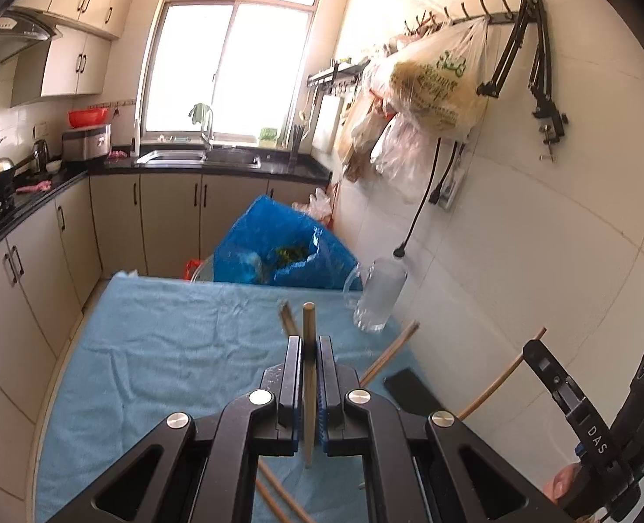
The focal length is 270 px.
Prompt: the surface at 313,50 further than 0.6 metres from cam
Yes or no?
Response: yes

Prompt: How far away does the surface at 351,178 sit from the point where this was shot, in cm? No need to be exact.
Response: It's about 111 centimetres away.

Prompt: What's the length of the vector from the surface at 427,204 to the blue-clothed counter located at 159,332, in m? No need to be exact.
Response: That's roughly 0.73 metres.

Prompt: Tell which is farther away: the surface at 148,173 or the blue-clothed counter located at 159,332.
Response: The surface at 148,173 lies farther out.

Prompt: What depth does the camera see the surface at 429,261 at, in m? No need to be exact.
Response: 0.69 metres or so.

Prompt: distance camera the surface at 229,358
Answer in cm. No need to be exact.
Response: Roughly 43 centimetres.

